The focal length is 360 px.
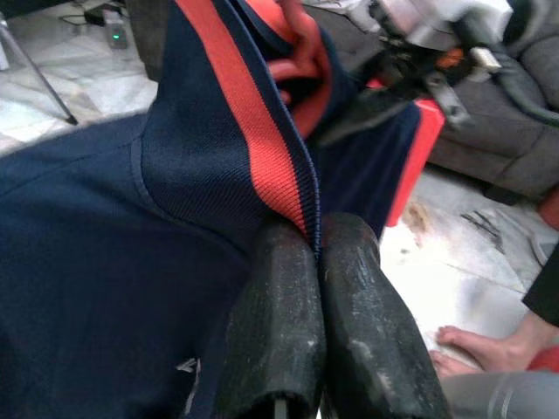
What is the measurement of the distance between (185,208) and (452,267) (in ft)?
3.84

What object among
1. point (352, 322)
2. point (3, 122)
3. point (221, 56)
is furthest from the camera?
point (3, 122)

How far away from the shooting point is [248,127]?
92mm

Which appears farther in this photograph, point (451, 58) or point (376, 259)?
point (451, 58)

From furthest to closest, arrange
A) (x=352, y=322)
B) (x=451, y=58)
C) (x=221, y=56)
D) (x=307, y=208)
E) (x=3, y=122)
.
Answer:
(x=3, y=122) → (x=451, y=58) → (x=221, y=56) → (x=307, y=208) → (x=352, y=322)

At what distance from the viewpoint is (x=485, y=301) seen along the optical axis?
3.445 feet

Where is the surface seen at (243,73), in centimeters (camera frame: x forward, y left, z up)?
(9.4, 1.0, 3.6)

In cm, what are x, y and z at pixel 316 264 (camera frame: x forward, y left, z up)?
(7.1, -0.7, -1.1)

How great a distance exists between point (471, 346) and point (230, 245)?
1009mm

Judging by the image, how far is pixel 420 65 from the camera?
212 mm

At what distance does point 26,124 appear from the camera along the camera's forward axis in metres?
1.05

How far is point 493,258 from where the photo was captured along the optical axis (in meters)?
1.17

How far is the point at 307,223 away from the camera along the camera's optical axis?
76 mm

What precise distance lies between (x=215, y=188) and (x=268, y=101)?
28 mm

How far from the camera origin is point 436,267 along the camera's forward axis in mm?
1101

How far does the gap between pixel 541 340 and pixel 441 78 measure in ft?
3.04

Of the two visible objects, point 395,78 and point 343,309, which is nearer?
point 343,309

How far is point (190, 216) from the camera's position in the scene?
0.11 metres

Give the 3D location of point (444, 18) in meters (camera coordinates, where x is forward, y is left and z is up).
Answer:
(0.182, -0.085, 0.099)

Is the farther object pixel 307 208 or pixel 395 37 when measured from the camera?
pixel 395 37

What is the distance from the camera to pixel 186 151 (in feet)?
0.36

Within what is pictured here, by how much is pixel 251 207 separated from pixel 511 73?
16.9 cm

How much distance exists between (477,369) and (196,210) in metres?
1.05
